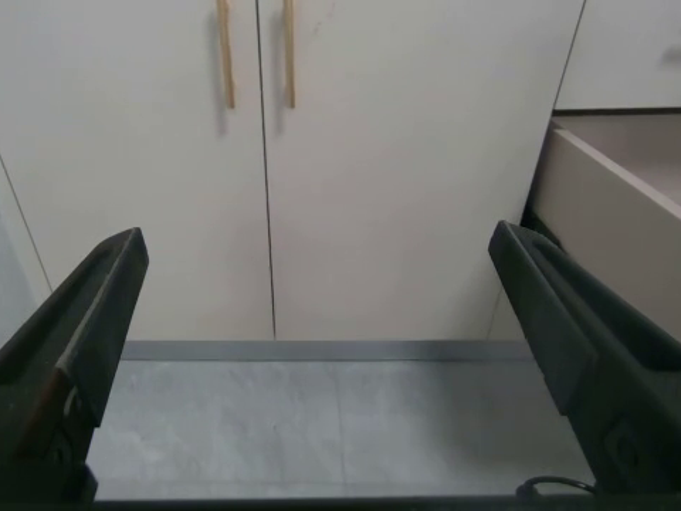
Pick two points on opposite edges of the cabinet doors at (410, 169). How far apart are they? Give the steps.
Physical size ≈ 40.9 cm
Edge pixels: (267, 169), (532, 169)
Size in pixels = 532 - 267 = 265 px
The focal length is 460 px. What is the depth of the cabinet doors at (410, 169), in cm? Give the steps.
Distance = focal length × physical size / size in pixels = 460 × 40.9 / 265 = 71.0 cm
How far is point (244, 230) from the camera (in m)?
0.778
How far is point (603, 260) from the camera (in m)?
0.589
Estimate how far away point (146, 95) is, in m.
0.648
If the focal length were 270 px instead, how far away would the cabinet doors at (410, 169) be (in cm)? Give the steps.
Distance = focal length × physical size / size in pixels = 270 × 40.9 / 265 = 41.7 cm
